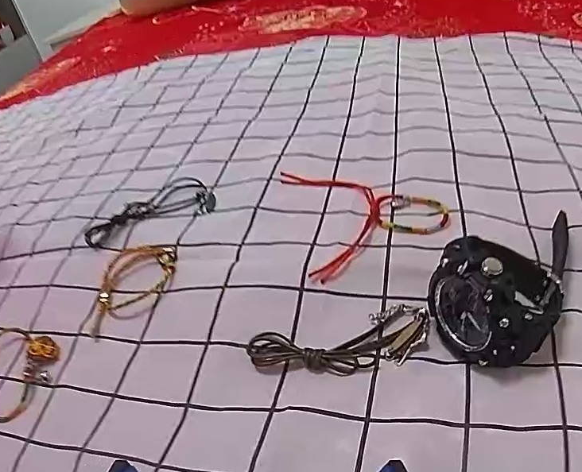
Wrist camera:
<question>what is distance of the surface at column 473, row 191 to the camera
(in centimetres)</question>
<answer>Around 32.9 centimetres.</answer>
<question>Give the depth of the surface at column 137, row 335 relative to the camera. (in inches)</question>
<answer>It's about 11.0 inches away.</answer>
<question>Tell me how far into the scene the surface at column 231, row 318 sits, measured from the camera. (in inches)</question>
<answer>About 10.8 inches from the camera.</answer>
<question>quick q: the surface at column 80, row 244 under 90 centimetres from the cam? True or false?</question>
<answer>True.</answer>
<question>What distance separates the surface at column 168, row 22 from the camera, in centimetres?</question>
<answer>Roughly 100.2 centimetres from the viewpoint.</answer>
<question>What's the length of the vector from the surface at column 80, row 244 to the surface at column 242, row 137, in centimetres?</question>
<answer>About 17.8 centimetres.</answer>
